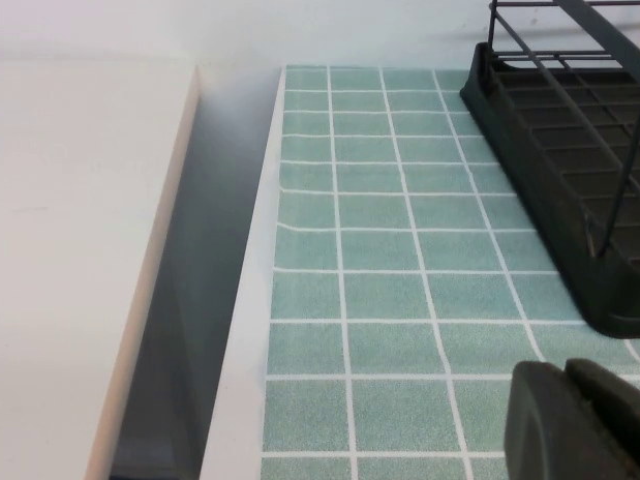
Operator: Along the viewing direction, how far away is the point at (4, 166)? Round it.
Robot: ~53 centimetres
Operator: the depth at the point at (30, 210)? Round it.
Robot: ~49 centimetres
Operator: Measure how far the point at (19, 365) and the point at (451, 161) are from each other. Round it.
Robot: ~34 centimetres
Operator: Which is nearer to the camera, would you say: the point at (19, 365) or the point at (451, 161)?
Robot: the point at (19, 365)
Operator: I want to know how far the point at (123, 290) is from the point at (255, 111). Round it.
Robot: ~33 centimetres
